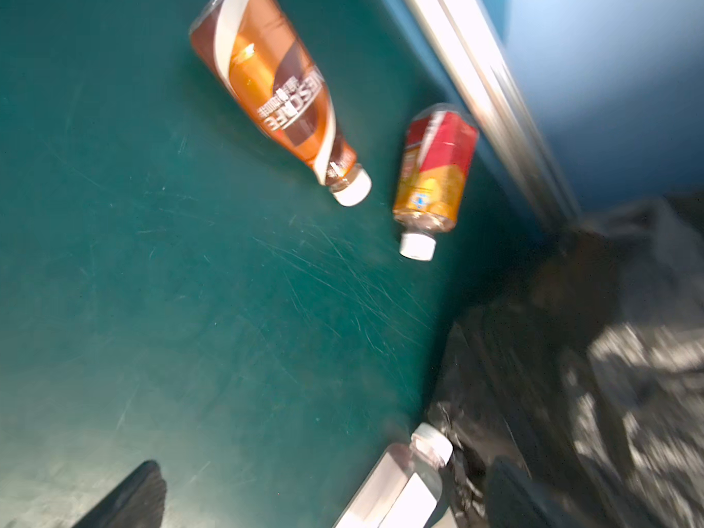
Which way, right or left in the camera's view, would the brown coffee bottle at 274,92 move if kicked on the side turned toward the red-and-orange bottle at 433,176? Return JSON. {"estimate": "left"}
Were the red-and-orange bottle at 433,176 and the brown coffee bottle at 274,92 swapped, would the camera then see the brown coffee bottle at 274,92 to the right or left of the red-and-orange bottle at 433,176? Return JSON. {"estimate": "right"}
